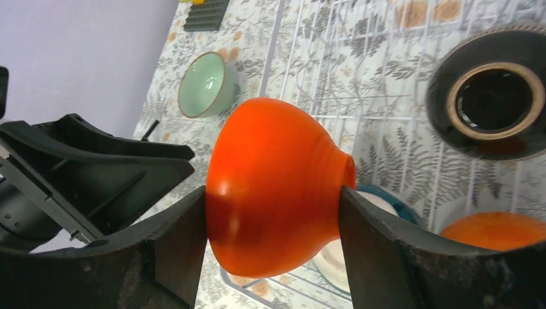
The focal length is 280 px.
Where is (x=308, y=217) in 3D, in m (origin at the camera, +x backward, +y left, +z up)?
(-0.131, -0.016, -0.028)

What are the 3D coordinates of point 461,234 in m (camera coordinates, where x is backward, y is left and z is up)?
(-0.226, -0.153, -0.063)

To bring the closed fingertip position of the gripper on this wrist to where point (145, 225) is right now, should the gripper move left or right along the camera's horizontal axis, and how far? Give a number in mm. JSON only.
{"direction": "left", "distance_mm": 42}

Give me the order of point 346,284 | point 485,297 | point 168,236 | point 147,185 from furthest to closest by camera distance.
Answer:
point 346,284 > point 147,185 > point 168,236 > point 485,297

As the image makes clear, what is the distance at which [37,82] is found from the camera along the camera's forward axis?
22.88 inches

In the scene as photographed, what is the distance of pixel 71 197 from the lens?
0.192 metres

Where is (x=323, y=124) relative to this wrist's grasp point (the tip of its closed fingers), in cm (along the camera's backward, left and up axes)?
(-24.1, -6.8, 6.5)

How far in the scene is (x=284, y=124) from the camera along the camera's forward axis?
138 mm

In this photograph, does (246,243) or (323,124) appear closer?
(246,243)

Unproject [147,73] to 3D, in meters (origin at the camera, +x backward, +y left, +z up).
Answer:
(-0.749, 0.348, 0.227)

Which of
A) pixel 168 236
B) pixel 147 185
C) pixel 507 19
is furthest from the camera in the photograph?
pixel 507 19

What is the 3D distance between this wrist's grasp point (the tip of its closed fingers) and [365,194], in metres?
0.136

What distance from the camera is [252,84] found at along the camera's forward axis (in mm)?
493

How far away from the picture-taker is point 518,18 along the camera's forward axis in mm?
284

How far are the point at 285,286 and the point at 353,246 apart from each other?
29.2 centimetres

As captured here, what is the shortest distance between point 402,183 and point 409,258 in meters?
0.273

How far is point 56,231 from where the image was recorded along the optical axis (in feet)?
0.738

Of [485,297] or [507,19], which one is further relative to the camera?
[507,19]

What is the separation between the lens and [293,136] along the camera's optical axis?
0.442ft

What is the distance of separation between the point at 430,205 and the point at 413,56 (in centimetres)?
18.0

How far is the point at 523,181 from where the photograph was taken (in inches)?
10.01

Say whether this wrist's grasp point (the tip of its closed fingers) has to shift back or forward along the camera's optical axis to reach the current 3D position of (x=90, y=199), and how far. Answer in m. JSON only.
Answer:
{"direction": "forward", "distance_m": 0.052}

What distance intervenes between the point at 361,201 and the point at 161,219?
0.256ft

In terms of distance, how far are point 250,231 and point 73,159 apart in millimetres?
147

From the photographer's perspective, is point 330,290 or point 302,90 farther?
point 302,90

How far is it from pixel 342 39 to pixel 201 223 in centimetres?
36.8

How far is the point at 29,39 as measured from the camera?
0.557 metres
